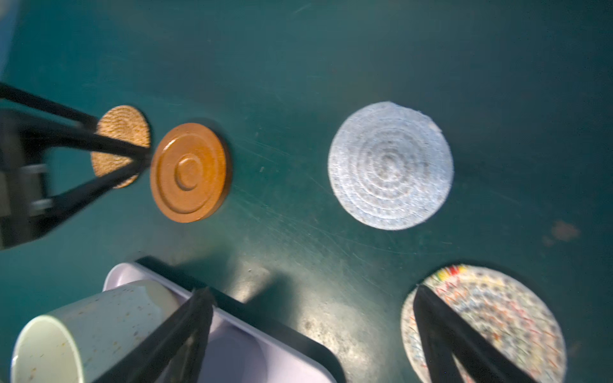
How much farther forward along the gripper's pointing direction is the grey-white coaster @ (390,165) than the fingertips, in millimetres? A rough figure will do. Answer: 117 mm.
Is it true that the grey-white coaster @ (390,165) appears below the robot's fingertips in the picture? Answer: No.
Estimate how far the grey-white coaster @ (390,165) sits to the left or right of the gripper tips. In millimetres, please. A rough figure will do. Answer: Right by 78 mm.
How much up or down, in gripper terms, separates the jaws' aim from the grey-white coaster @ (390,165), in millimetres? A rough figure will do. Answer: Up by 9 mm.
